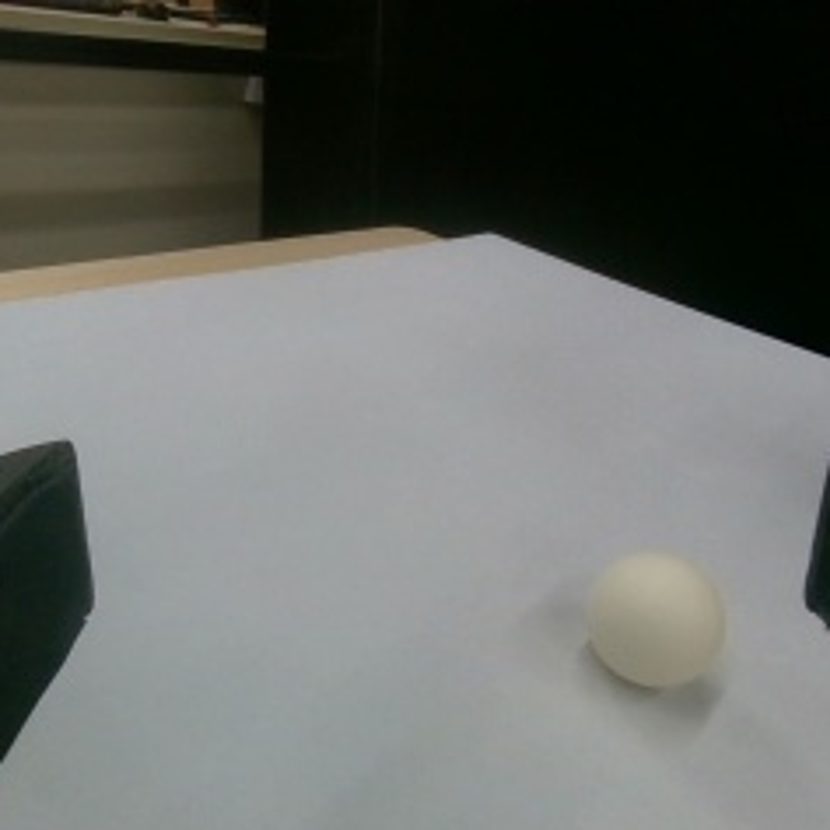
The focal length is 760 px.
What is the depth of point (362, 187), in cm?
142.2
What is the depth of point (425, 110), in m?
1.264
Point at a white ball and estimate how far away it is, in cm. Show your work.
Position in the image: (656, 618)
Endpoints: (656, 551), (656, 688)
Size in pixels = 688 - 551 = 137 px
Actual size ~ 3.9 cm
Depth = focal length * actual size / size in pixels = 760 * 3.9 / 137 = 21.6 cm
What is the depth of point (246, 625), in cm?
23.3
